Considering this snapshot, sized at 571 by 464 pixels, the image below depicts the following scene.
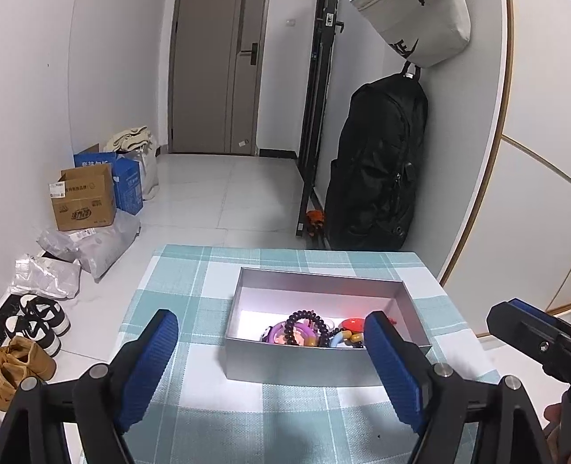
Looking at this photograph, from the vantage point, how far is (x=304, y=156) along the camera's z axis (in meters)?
2.23

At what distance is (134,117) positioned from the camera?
65.04 inches

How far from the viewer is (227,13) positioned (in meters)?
1.78

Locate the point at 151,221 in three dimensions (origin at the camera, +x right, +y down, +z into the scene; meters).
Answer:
(-0.679, -0.061, 1.272)

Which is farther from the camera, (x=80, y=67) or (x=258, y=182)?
(x=258, y=182)

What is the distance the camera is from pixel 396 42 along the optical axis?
1.348 ft

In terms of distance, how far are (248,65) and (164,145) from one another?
107.6 centimetres

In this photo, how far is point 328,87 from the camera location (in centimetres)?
134.4

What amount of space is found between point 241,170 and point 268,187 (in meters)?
0.41

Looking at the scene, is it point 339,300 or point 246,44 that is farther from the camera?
point 246,44

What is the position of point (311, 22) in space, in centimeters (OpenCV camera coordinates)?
(26.1, -186.7, 189.5)

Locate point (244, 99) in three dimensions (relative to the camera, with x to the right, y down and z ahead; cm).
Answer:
(-35.3, -119.6, 224.1)

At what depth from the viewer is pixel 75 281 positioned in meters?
0.77

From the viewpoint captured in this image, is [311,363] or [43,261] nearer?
[311,363]

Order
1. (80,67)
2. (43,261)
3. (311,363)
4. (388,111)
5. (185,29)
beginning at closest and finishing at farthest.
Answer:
1. (311,363)
2. (388,111)
3. (43,261)
4. (80,67)
5. (185,29)

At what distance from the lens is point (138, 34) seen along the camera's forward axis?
4.443 feet

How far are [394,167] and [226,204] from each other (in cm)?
117.4

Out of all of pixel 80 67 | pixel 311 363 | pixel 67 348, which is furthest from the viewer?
pixel 80 67

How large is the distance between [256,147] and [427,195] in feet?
7.05

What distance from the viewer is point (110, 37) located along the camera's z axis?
102.4 centimetres

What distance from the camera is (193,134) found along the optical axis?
7.719 ft

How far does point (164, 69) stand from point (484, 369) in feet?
8.83

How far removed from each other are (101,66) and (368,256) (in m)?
1.61
